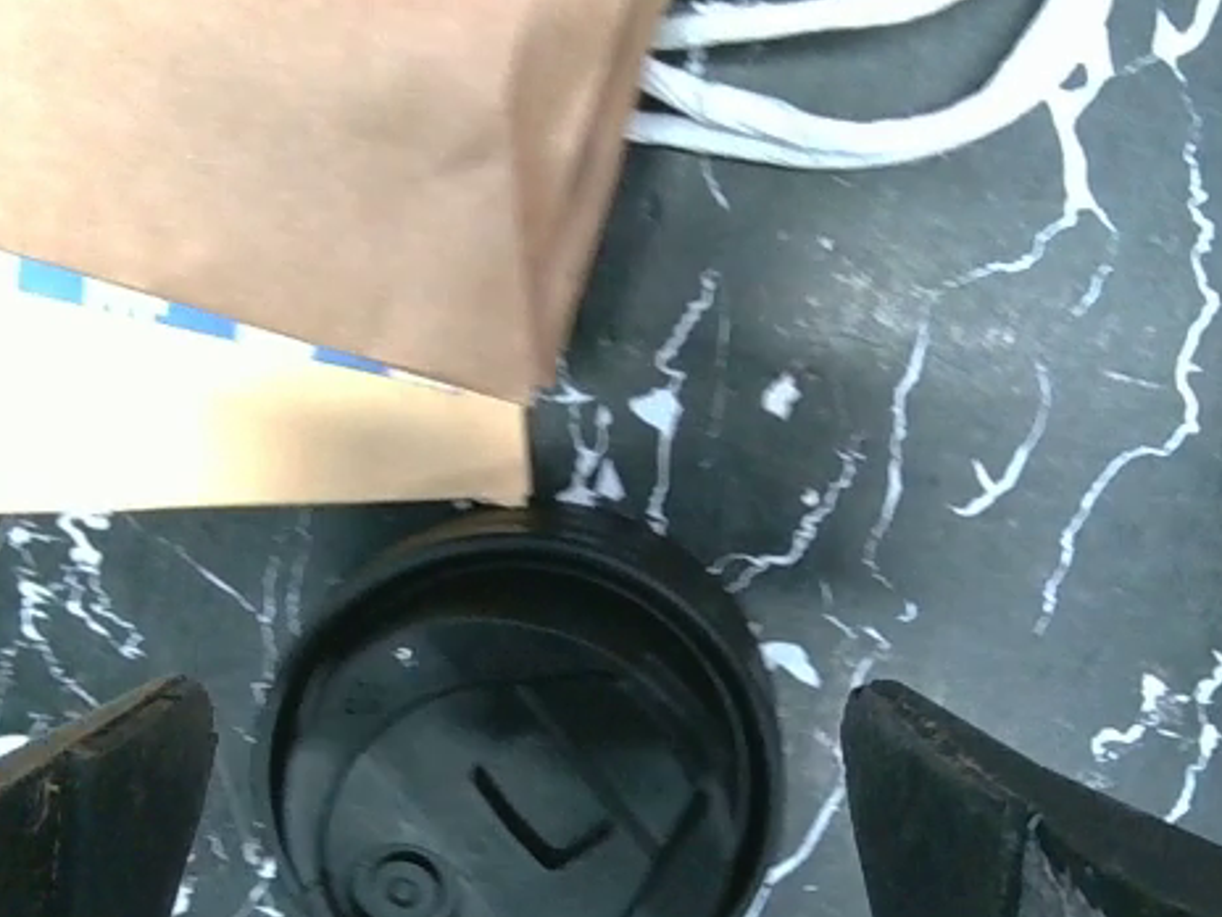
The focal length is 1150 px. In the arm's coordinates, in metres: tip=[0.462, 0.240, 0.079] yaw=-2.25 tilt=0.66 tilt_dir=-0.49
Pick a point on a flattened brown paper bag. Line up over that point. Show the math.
Flattened brown paper bag: at (67, 109)
Going straight down, the gripper lands at: (543, 655)
Error right in the picture: about -0.057 m
Error up in the picture: about 0.074 m
Picture right, in the arm's axes = (cos(yaw), sin(yaw)) = (cos(-2.25), sin(-2.25)) = (-0.628, -0.778)
Picture up, in the arm's axes = (-sin(yaw), cos(yaw)) = (0.778, -0.628)
Move = error right * picture right + error up * picture up = -0.057 * (-0.628, -0.778) + 0.074 * (0.778, -0.628) = (0.093, -0.002) m
Target = tip + move = (0.462, 0.240) + (0.093, -0.002) = (0.555, 0.238) m
Length of the move = sqrt(0.093^2 + (-0.002)^2) = 0.093 m
Lined up already (within 0.02 m)? 0.093 >= 0.02, so no
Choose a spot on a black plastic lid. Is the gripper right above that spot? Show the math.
Black plastic lid: at (522, 802)
Going straight down, the gripper lands at: (543, 655)
Error right in the picture: about -0.005 m
Error up in the picture: about -0.024 m
Picture right, in the arm's axes = (cos(yaw), sin(yaw)) = (cos(-2.25), sin(-2.25)) = (-0.628, -0.778)
Picture up, in the arm's axes = (-sin(yaw), cos(yaw)) = (0.778, -0.628)
Move = error right * picture right + error up * picture up = -0.005 * (-0.628, -0.778) + (-0.024) * (0.778, -0.628) = (-0.016, 0.019) m
Target = tip + move = (0.462, 0.240) + (-0.016, 0.019) = (0.446, 0.259) m
Length of the move = sqrt((-0.016)^2 + 0.019^2) = 0.025 m
Lined up (within 0.02 m)? 0.025 >= 0.02, so no
